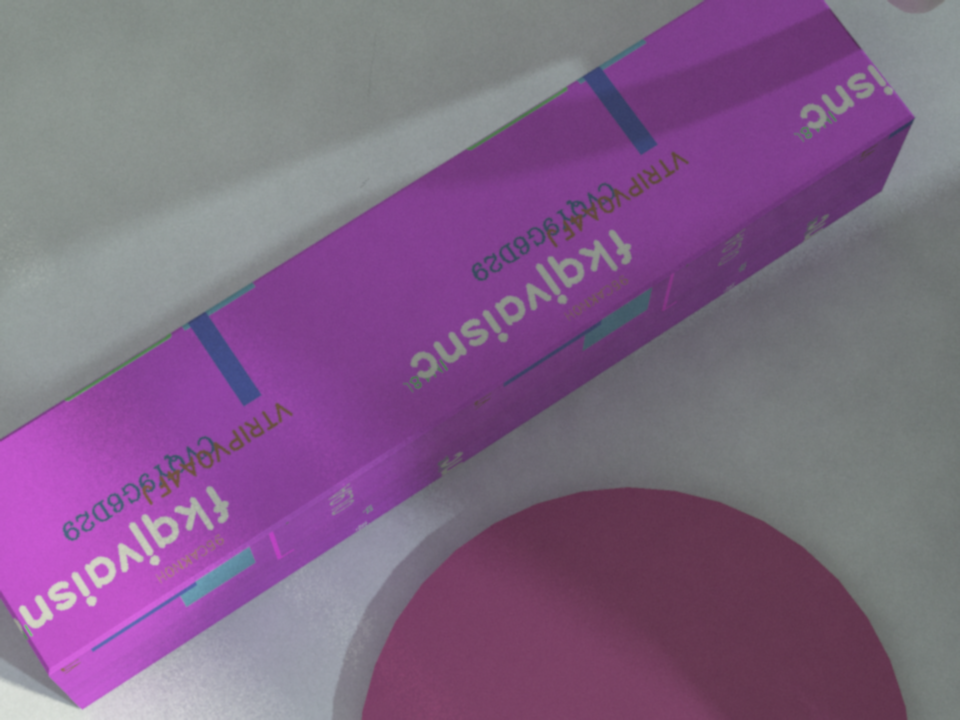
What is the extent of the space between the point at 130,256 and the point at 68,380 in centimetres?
2.8

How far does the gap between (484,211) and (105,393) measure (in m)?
0.08

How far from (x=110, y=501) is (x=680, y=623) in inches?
4.36

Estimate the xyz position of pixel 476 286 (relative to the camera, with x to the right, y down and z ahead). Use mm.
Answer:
(-1, -13, 444)

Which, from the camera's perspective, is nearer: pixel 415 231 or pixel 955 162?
pixel 415 231

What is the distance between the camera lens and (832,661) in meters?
0.46

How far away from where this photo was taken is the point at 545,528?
468 mm

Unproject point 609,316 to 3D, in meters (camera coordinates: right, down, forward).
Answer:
(0.024, -0.008, 0.445)

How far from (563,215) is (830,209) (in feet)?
0.20

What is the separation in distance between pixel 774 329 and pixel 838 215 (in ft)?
0.09

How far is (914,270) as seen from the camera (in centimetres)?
48.8

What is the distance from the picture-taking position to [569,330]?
17.39 inches

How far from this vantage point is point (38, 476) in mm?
433

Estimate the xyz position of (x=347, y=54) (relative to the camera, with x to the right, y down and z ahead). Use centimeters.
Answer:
(-2.7, -6.3, 50.1)

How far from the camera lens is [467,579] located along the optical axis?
1.525 ft

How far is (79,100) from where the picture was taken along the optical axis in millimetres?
498

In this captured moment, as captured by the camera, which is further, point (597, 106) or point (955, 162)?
point (955, 162)

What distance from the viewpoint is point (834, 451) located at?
477 mm

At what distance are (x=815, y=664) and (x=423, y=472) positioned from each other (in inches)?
3.24

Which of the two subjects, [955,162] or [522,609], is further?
[955,162]

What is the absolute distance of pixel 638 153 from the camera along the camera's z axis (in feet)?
1.48
